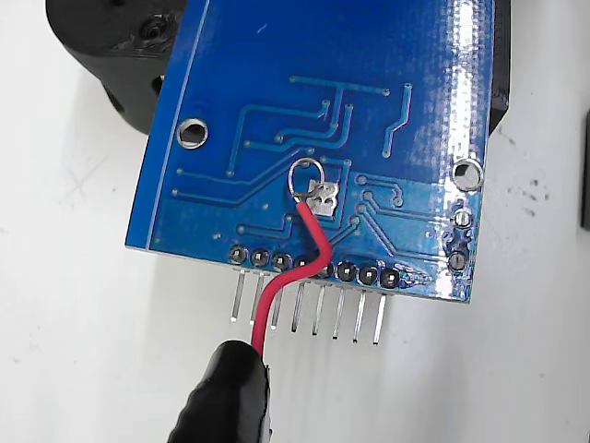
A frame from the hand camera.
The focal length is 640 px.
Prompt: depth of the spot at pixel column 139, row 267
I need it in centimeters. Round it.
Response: 24 centimeters

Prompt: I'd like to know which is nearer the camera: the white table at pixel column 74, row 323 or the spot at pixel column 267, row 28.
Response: the spot at pixel column 267, row 28

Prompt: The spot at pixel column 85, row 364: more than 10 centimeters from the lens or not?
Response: yes

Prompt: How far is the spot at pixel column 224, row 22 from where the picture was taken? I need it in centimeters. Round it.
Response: 17 centimeters

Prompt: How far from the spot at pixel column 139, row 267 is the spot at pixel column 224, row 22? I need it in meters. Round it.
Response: 0.11 meters

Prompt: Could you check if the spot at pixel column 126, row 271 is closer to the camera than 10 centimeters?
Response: no

